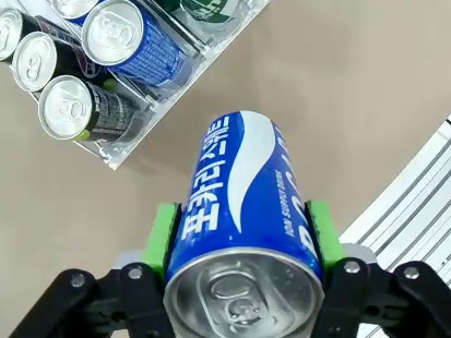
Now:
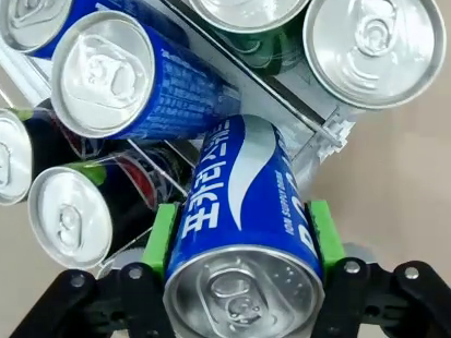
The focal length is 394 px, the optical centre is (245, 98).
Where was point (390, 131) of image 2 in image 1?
[250, 51]
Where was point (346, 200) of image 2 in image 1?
[218, 98]
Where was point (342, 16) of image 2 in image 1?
out of view
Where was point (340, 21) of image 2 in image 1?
out of view
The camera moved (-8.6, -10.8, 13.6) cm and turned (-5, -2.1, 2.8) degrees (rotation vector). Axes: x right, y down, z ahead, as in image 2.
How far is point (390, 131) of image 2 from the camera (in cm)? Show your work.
In image 1: (250, 51)
Lens distortion: too large to triangulate
Depth ≈ 26.7 cm
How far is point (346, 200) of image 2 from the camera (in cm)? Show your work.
In image 1: (218, 98)
Lens distortion: too large to triangulate
Depth ≈ 27.1 cm
